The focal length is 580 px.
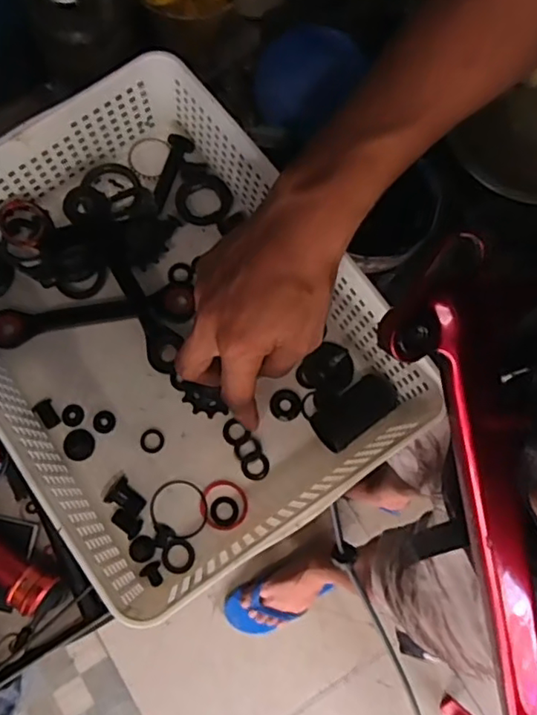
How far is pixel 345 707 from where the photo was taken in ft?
4.113

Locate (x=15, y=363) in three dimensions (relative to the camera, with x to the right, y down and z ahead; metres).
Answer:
(-0.194, 0.004, 0.428)

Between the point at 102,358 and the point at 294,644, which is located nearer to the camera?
the point at 102,358

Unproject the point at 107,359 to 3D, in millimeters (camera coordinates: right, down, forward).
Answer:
(-125, 1, 438)

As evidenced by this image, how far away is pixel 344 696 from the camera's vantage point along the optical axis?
49.47 inches

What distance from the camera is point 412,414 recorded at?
0.405m

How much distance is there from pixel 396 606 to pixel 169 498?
420 millimetres

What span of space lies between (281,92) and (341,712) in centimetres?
123.4

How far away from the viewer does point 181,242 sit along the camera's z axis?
0.466 meters

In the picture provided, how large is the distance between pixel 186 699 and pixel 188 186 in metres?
1.133

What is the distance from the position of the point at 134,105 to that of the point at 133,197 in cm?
7.0

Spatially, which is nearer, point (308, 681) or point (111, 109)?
point (111, 109)

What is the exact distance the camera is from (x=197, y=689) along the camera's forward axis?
122.0 centimetres

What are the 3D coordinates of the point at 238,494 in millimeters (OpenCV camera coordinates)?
(-23, 99, 425)

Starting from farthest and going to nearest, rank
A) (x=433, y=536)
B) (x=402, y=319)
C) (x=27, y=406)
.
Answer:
(x=433, y=536) → (x=27, y=406) → (x=402, y=319)

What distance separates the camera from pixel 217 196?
0.475m

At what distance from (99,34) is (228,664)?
123.4 cm

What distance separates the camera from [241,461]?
1.409ft

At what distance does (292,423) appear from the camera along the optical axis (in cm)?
44.3

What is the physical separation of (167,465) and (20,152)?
0.253m

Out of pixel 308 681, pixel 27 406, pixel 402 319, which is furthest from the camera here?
pixel 308 681

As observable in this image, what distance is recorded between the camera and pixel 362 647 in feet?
4.247
